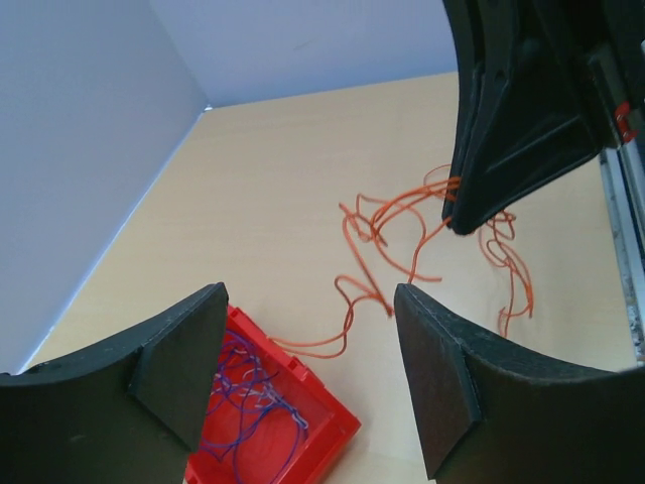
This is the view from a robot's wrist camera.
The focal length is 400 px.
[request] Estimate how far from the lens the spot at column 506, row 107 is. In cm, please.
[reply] 18.7 cm
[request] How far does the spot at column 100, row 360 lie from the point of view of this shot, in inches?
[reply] 3.1 in
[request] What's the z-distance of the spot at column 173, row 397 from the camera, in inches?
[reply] 3.8 in
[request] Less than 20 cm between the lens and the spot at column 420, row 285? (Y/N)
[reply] N
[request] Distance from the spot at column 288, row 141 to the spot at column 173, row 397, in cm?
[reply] 63.2 cm
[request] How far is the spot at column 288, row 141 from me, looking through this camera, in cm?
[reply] 68.7 cm
